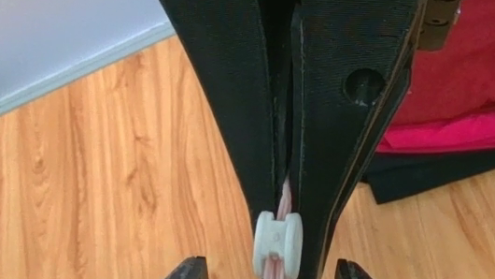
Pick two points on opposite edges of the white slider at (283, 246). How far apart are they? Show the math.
True span: about 1.1 cm
Endpoints: (254, 243), (301, 248)
Span in pixels = sqrt((301 - 254)^2 + (248 - 243)^2) = 47 px
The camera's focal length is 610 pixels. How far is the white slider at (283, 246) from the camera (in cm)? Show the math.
Distance = focal length * true span / span in pixels = 610 * 1.1 / 47 = 14.3 cm
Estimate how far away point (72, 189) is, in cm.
60.1
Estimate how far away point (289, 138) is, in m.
0.141
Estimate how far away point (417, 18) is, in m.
0.110
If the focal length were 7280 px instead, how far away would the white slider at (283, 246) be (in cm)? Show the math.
Distance = focal length * true span / span in pixels = 7280 * 1.1 / 47 = 170.4 cm
